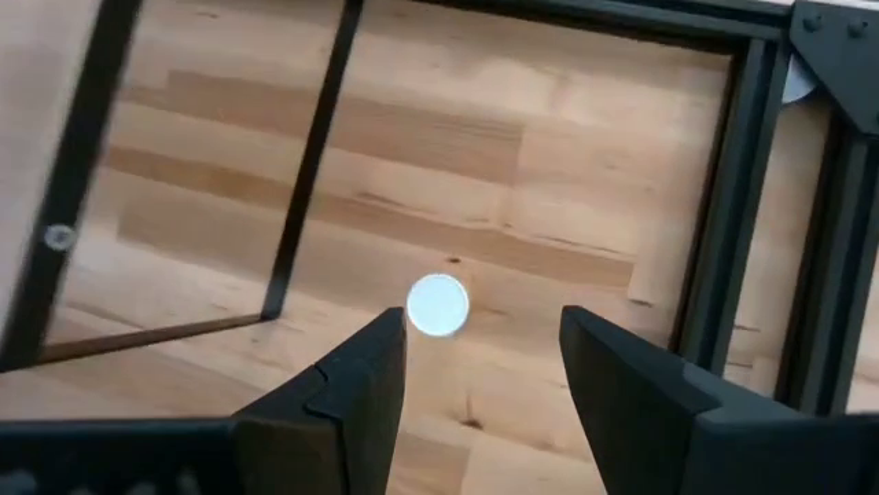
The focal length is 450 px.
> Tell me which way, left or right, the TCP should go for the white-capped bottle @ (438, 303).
Pretty sure it's left.
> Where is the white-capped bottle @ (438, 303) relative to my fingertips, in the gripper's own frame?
It's 1.5 cm left, 3.2 cm down and 7.2 cm forward in the gripper's frame.
